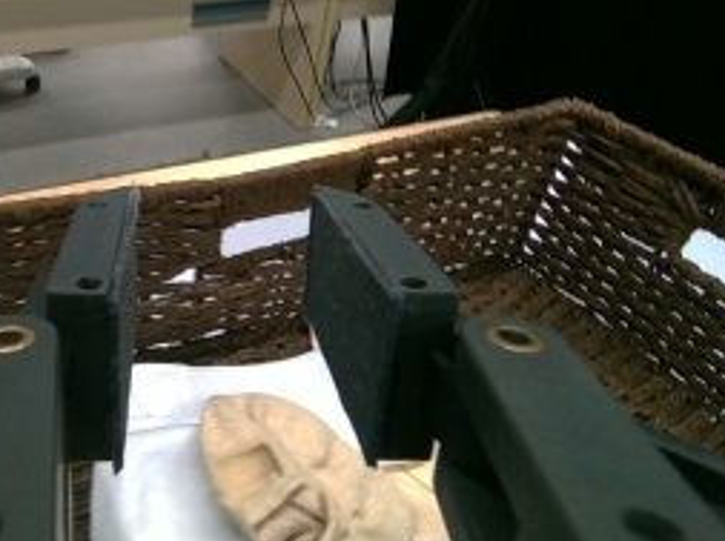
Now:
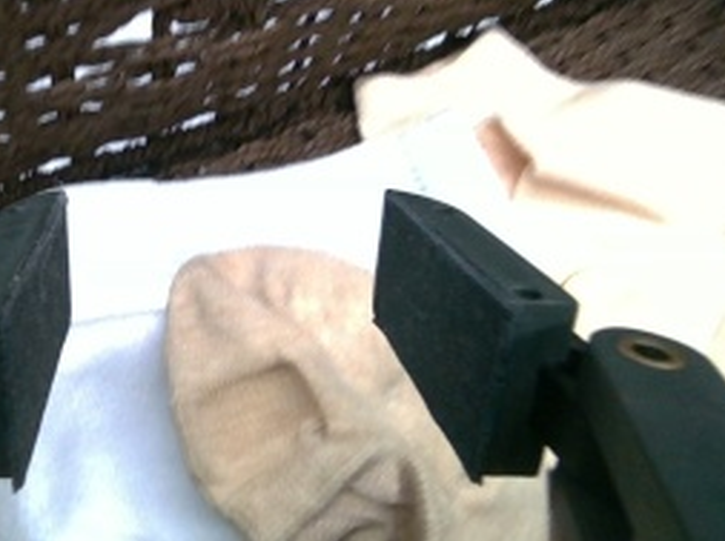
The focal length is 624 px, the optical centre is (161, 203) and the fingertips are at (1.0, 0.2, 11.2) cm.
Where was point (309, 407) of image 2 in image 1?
[274, 467]
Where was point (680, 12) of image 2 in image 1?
[510, 287]
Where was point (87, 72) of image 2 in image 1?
[157, 297]
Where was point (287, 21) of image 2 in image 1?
[267, 277]
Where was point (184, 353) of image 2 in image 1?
[210, 439]
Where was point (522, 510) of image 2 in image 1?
[395, 536]
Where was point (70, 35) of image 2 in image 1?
[153, 277]
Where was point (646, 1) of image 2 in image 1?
[490, 278]
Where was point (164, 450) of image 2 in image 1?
[197, 497]
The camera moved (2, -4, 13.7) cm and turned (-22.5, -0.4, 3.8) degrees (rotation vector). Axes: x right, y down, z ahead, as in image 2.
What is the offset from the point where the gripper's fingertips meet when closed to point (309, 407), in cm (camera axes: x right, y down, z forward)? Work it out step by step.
In image 1: (274, 467)
Lens distortion: small
Corrected for the turn = (274, 467) rotated by (22.5, 0.4, -3.8) degrees = (278, 201)
Parallax in y = 201 - 407 = -206 px
Pixels from centre = 201 - 203 = -2 px
Depth = (focal length × move down - pixels from centre × move ahead) / parallax = (624 × (-4) - (-2) × 13.7) / (-206) = (-2496 - (-27.4)) / (-206) = -2468.6 / (-206) = 12.0 cm
Right of the camera = (x - centre x) × depth / focal length = (309 - 161) × 12.0 / 624 = 2.8 cm
Down from the camera = (y - centre y) × depth / focal length = (407 - 203) × 12.0 / 624 = 3.9 cm
From the fingertips = (right, down, depth) - fingertips = (2.8, 3.9, 12.0) - (1.0, 0.2, 11.2) = (1.8, 3.7, 0.8) cm
If I closed now, would that point be between the fingertips? no
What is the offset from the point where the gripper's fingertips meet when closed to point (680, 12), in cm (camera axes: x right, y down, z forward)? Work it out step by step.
In image 1: (510, 287)
Lens distortion: small
Corrected for the turn = (510, 287) rotated by (22.5, 0.4, -3.8) degrees = (524, 13)
Parallax in x = 524 - 680 = -156 px
Pixels from centre = 524 - 161 = 363 px
Depth = (focal length × move right - pixels from centre × move ahead) / parallax = (624 × 2 - 363 × 13.7) / (-156) = (1248 - 4973.1) / (-156) = -3725.1 / (-156) = 23.9 cm
Right of the camera ≈ 20.1 cm
Down from the camera ≈ -7.4 cm
From the fingertips = (right, down, depth) - fingertips = (20.1, -7.4, 23.9) - (1.0, 0.2, 11.2) = (19.1, -7.6, 12.7) cm
If I closed now, would that point be between the fingertips? no
